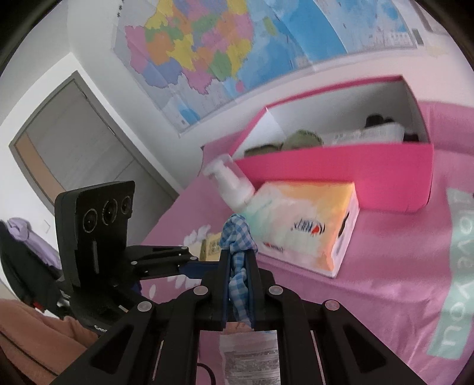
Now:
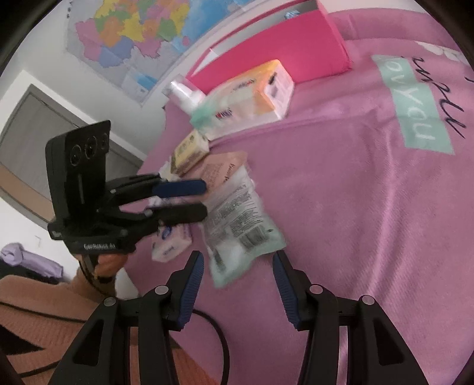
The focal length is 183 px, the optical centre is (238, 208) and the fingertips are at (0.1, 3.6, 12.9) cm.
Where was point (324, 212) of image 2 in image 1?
out of view
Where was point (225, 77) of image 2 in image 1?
[282, 175]
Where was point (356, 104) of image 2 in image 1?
[415, 290]
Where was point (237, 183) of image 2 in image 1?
[269, 345]
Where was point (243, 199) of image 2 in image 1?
[272, 366]
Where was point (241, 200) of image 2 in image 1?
[270, 366]
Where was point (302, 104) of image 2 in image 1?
[362, 255]
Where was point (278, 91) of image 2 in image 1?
[343, 240]
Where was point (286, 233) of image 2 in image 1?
out of view
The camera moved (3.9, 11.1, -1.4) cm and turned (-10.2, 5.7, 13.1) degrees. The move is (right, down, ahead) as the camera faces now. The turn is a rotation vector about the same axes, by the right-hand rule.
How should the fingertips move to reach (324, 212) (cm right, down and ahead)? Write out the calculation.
In image 1: out of view, so can't triangulate
Depth by eye ≈ 11.5 cm
Right of the camera ≈ 5.9 cm
Down from the camera ≈ 0.3 cm
Offset = (right, down, depth) − fingertips = (5.9, 0.3, 11.5) − (0.1, 3.6, 12.9) = (5.8, -3.3, -1.4) cm
Between the fingers? no
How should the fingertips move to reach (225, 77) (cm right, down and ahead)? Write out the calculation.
In image 1: (282, 175)
Lens distortion: too large to triangulate
Depth by eye ≈ 22.5 cm
Right of the camera ≈ -2.0 cm
Down from the camera ≈ -19.9 cm
Offset = (right, down, depth) − fingertips = (-2.0, -19.9, 22.5) − (0.1, 3.6, 12.9) = (-2.1, -23.5, 9.6) cm
Between the fingers? no
